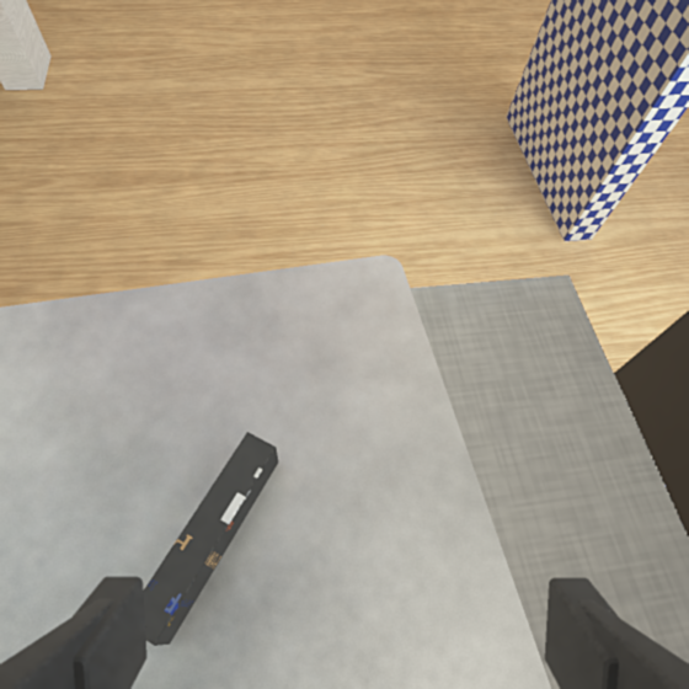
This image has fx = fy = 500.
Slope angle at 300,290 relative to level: 0 deg
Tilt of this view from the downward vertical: 30 deg
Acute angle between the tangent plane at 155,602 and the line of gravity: 90 deg
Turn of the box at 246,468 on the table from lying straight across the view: 63 deg
